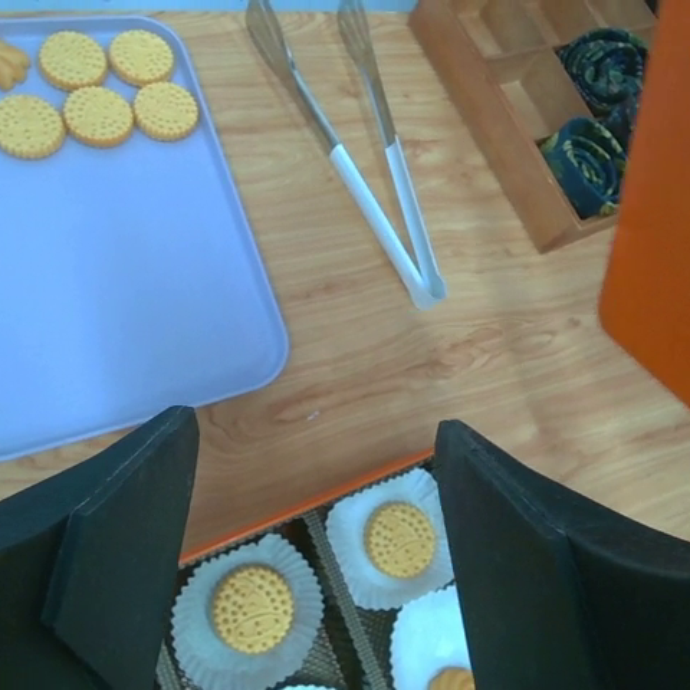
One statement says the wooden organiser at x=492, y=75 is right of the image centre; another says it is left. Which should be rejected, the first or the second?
The second
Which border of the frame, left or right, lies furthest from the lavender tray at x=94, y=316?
Right
